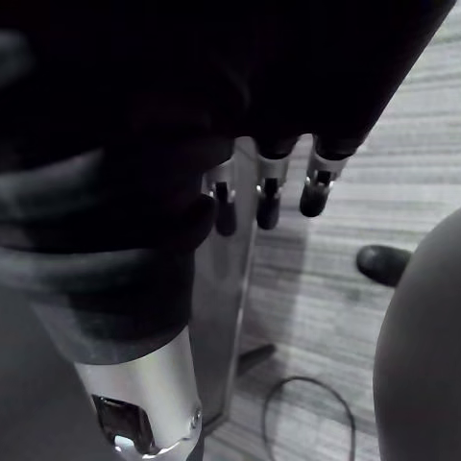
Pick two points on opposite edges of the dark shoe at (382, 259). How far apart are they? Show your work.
True size: about 6.7 cm
Edges: (375, 281), (386, 247)
Size in pixels = sqrt((386 - 375)^2 + (281 - 247)^2) = 36 px
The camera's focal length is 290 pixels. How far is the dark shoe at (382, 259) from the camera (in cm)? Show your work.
Distance = focal length * true size / size in pixels = 290 * 6.7 / 36 = 54.0 cm
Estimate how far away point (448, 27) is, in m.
0.51
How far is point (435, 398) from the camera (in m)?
0.12
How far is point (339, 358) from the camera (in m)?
0.58
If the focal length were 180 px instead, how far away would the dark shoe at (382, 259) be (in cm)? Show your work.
Distance = focal length * true size / size in pixels = 180 * 6.7 / 36 = 33.5 cm
